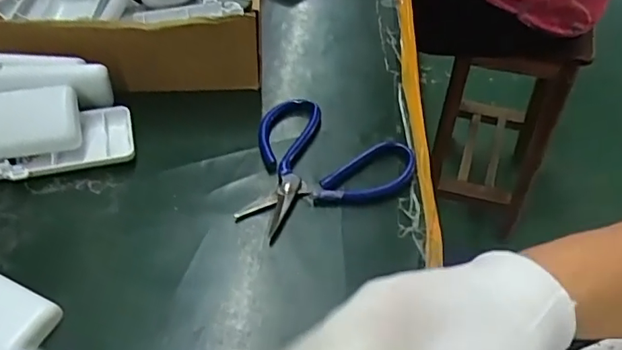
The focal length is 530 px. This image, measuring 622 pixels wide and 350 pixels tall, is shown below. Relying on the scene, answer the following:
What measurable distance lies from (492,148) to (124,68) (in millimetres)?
1086

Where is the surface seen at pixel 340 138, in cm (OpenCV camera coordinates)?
(2.2, -2.7, 39.4)

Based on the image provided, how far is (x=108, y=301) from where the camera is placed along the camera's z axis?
0.976ft

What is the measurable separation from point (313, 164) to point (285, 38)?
13.9 cm

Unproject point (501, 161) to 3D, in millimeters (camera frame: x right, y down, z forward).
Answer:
(488, -35, 1365)

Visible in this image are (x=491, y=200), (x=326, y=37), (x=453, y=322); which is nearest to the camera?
(x=453, y=322)

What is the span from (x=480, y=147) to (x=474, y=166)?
0.061 metres

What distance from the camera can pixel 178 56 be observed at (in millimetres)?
393

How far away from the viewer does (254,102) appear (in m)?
0.426

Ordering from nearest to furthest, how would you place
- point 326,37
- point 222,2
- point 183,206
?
point 183,206
point 222,2
point 326,37

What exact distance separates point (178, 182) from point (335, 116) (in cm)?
12.8

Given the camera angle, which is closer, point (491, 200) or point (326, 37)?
point (326, 37)

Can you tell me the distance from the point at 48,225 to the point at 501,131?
3.722 feet

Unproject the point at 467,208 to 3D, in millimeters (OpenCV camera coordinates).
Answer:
(343, 73, 1167)

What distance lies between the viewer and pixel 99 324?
288 millimetres

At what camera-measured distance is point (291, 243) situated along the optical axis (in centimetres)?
32.6

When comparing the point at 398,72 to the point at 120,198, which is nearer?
the point at 120,198

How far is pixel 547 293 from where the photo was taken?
224 millimetres

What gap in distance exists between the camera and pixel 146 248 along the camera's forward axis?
321 mm

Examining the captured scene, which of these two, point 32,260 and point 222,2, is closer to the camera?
point 32,260

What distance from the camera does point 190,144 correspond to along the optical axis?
0.389m

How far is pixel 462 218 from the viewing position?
1178mm

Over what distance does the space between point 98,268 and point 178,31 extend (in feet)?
0.564
